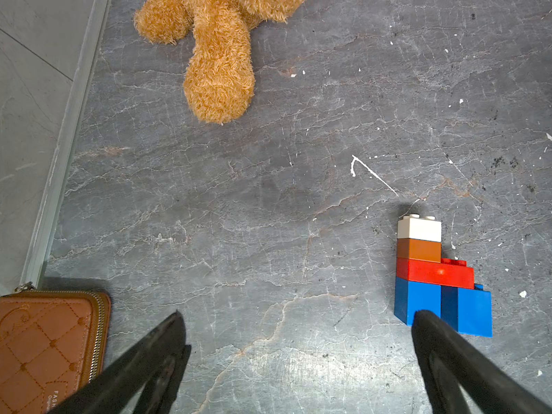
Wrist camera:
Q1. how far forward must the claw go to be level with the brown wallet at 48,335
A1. 8.0 centimetres

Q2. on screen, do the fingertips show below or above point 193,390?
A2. Above

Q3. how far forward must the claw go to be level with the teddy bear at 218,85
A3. 19.8 centimetres

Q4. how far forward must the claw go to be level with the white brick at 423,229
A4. 13.2 centimetres

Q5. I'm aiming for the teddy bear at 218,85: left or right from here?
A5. Left

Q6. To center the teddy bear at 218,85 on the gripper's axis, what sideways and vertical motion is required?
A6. 8.5 centimetres to the left, then 7.8 centimetres up

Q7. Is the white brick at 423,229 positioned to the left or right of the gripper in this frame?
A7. Right

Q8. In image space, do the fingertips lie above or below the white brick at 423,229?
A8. Below

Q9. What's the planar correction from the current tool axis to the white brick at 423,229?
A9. 12.2 centimetres to the right, then 4.3 centimetres down

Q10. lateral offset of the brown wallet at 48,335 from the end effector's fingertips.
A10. 24.3 centimetres to the left

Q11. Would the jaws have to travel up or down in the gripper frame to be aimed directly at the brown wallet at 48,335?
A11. Down

